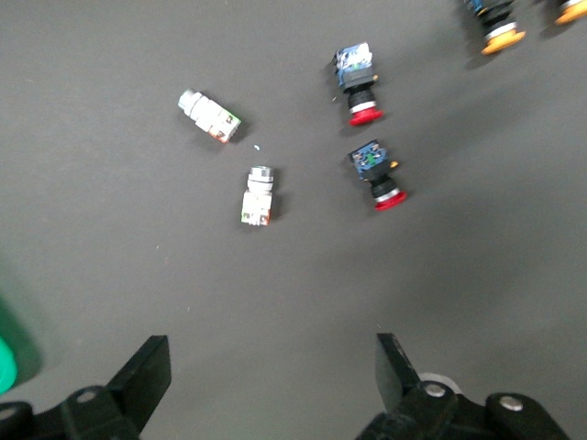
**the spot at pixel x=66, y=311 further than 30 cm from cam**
Yes.

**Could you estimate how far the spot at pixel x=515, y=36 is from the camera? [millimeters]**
The depth is 376 mm.

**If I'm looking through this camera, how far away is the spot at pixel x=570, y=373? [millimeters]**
Maybe 497 mm.

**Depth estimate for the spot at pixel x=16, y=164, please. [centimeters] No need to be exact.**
Roughly 40 cm.

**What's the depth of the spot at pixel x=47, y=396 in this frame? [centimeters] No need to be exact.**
It's about 46 cm away.

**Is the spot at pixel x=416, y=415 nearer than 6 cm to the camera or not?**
No.

